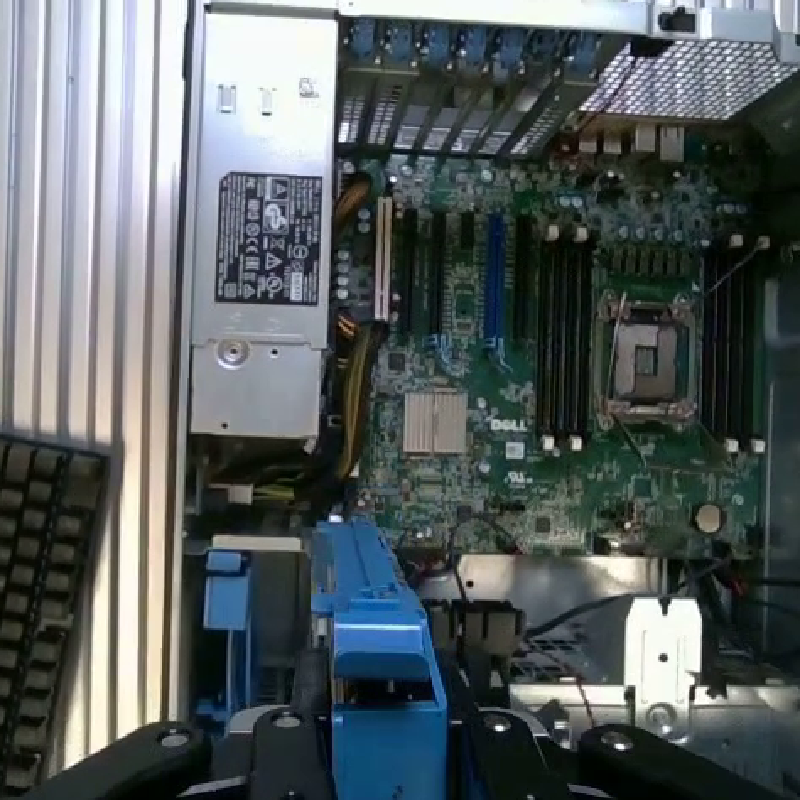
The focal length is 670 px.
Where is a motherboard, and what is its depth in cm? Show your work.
Pixel: (569, 405)
Opposite edges: (548, 161), (548, 552)
Size in pixels = 552 - 161 = 391 px
Real size: about 28.6 cm
Distance from the camera = focal length * real size / size in pixels = 670 * 28.6 / 391 = 49.0 cm
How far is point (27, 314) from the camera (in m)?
0.48
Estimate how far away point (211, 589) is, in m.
0.33
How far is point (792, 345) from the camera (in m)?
0.47
